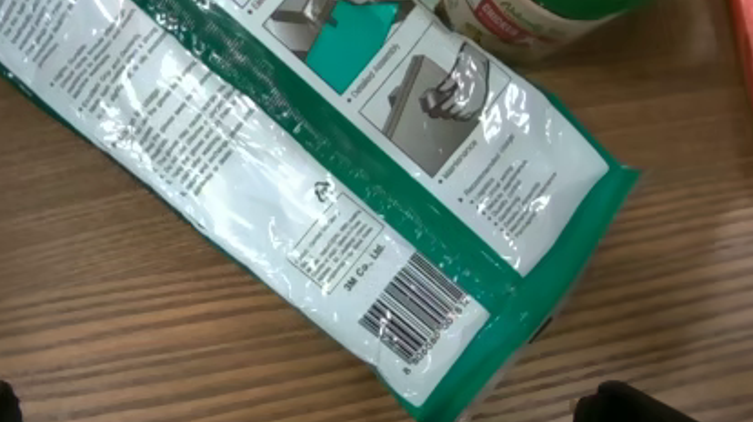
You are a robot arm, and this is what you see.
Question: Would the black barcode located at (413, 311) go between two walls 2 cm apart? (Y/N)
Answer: N

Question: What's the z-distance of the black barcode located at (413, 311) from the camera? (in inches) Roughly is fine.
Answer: 9 in

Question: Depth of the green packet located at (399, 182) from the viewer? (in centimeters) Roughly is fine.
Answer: 22 cm

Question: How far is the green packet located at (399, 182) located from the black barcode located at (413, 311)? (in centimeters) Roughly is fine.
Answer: 5 cm

